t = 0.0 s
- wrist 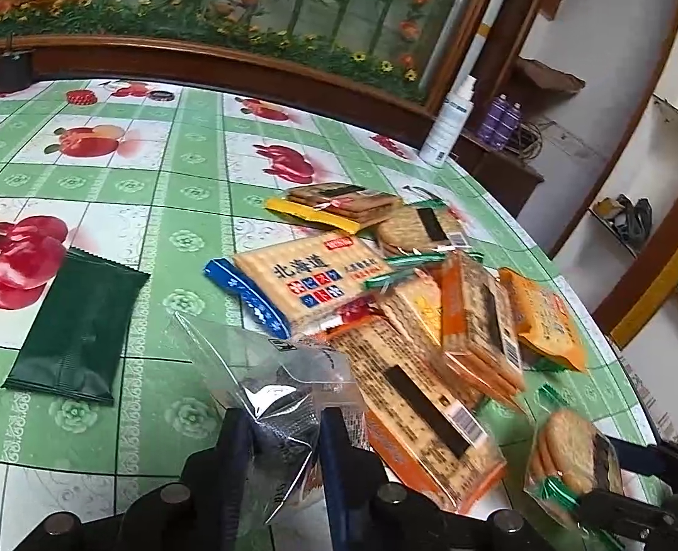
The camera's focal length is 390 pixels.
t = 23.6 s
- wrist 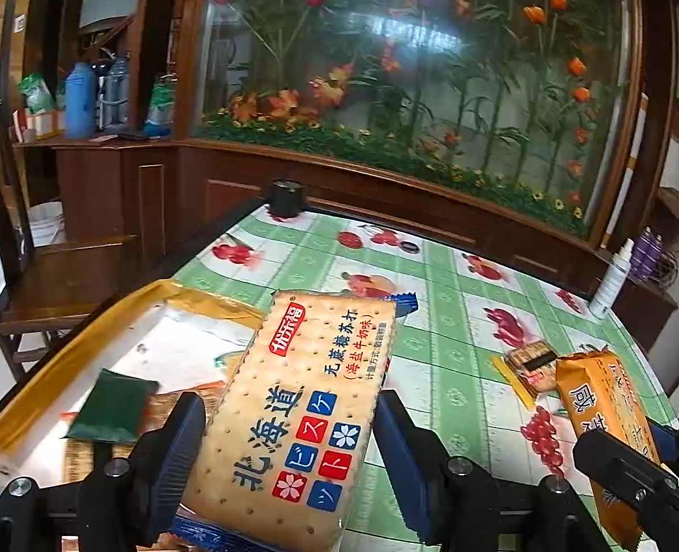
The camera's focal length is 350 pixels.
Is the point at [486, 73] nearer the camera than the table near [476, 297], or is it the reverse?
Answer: table near [476, 297]
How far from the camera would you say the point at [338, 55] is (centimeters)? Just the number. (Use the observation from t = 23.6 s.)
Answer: 110.8
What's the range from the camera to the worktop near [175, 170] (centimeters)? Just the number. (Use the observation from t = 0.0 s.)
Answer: 30.3
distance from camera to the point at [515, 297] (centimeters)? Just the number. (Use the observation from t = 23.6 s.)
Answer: 54.9
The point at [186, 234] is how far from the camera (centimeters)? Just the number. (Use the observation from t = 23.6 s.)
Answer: 144.4
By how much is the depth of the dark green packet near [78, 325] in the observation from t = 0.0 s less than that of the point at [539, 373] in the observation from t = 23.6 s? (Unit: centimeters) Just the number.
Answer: 19.4
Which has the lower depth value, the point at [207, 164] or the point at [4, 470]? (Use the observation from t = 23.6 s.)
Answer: point at [4, 470]
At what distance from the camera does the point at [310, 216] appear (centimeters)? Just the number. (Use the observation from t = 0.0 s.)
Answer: 28.3
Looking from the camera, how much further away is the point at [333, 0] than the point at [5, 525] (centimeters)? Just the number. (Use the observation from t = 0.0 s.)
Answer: 101.4
